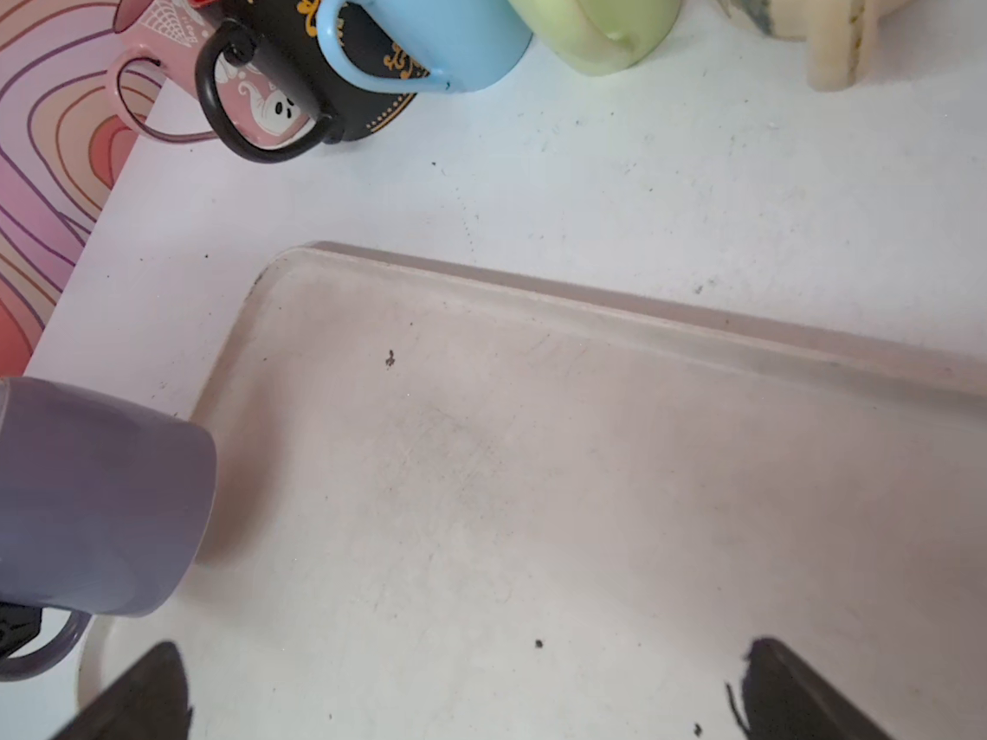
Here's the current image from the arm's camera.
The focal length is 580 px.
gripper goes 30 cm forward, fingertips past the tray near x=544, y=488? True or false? true
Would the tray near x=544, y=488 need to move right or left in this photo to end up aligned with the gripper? left
